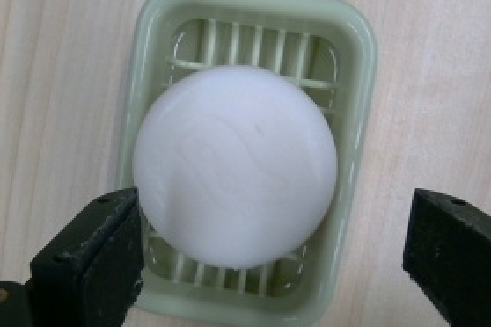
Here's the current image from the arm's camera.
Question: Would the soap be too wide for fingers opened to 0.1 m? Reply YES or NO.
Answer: NO

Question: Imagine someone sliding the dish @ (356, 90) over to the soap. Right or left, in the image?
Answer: left

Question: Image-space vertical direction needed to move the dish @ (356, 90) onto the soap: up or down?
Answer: down

